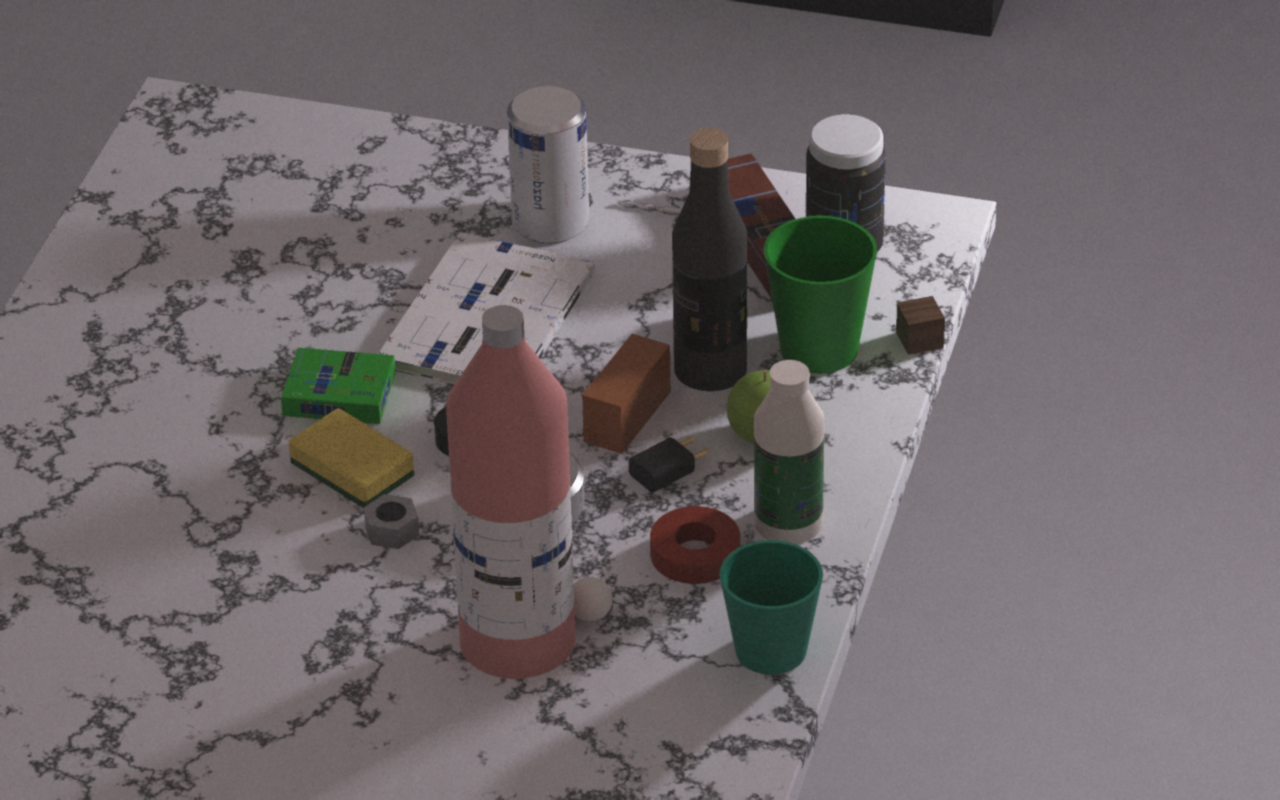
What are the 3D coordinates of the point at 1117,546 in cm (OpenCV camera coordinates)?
(52.0, 16.0, 472.0)

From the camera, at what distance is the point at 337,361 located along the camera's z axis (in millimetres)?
3527

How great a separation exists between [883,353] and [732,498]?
220 millimetres

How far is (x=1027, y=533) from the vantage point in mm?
4739

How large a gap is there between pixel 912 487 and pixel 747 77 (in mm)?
810

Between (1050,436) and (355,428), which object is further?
(1050,436)

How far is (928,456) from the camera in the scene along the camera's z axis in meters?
4.843

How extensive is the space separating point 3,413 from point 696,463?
1.856ft

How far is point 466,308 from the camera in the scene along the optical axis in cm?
359.3

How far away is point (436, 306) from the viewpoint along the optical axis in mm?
3596

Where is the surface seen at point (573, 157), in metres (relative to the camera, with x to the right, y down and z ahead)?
(-0.056, -0.203, 3.628)

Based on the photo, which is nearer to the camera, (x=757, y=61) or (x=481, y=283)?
(x=481, y=283)

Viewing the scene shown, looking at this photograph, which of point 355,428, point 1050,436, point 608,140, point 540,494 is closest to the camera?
point 540,494

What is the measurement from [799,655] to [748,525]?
0.553ft

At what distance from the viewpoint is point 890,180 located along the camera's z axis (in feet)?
17.208

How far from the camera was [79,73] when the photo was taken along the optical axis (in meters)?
5.447

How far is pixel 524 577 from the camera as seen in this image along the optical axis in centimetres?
319.8
